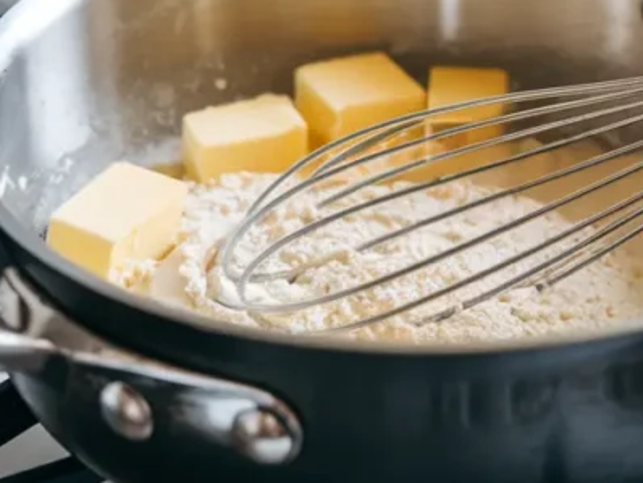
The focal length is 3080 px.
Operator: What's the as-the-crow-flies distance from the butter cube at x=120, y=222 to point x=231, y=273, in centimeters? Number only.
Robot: 3
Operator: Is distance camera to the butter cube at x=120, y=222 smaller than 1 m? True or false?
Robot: True.
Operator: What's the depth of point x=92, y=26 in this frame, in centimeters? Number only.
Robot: 71
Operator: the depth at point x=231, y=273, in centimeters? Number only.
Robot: 68
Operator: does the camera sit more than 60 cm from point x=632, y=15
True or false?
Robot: True.
